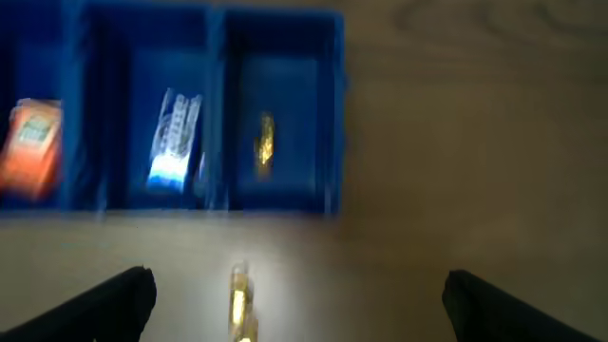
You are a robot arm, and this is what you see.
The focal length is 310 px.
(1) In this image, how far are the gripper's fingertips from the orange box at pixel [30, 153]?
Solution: approximately 25.6 cm
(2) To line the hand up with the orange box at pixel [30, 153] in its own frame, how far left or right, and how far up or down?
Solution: 21.3 cm to the left; 2.5 cm down
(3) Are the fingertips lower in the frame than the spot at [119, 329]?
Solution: no
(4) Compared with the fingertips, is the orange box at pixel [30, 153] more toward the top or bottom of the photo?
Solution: top
